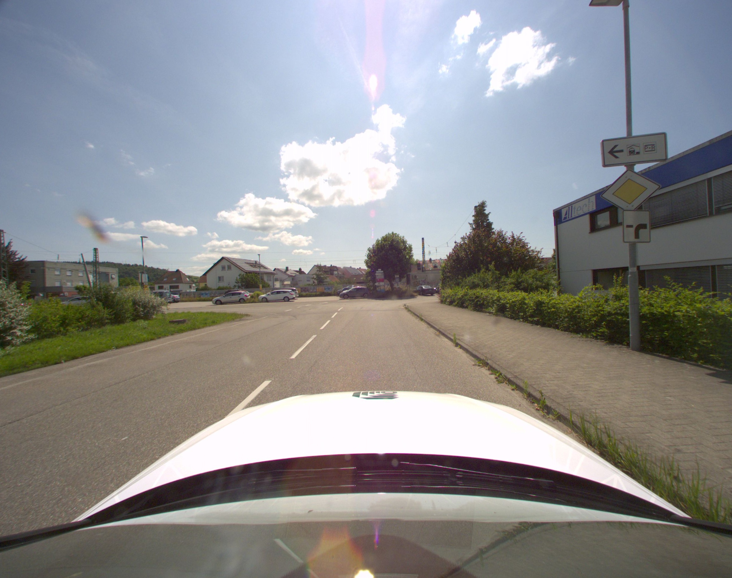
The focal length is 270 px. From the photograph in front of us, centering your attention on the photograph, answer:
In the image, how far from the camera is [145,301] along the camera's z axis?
17845 millimetres

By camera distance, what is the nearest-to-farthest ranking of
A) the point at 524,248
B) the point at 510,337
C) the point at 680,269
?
1. the point at 510,337
2. the point at 680,269
3. the point at 524,248

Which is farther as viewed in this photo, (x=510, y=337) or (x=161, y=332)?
(x=161, y=332)

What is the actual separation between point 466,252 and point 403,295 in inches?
744

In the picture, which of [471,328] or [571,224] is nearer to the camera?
[471,328]

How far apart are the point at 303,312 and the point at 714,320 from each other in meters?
19.0

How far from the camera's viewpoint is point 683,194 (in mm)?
9964

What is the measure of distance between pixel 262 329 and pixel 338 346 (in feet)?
20.3

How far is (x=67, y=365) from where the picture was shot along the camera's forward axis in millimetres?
7076

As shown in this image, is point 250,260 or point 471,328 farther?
point 250,260

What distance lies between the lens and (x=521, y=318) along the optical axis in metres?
9.27

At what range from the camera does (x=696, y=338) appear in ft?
14.5

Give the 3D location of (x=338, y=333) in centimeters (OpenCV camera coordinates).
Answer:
(-108, 153, 916)

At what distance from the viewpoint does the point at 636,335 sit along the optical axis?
534cm

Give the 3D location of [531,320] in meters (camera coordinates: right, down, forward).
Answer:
(5.21, 1.05, 8.88)

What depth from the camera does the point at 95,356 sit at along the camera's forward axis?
8070mm

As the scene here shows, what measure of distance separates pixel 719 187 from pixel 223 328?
19466 mm

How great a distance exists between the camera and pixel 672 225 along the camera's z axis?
33.7 feet

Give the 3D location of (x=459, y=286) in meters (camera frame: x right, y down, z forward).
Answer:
(5.84, -0.10, 18.02)

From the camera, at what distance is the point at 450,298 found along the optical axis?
17977 millimetres

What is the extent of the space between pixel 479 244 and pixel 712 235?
10800mm

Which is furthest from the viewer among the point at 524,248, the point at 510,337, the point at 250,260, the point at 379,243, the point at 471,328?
the point at 250,260

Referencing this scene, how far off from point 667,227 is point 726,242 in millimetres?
1942
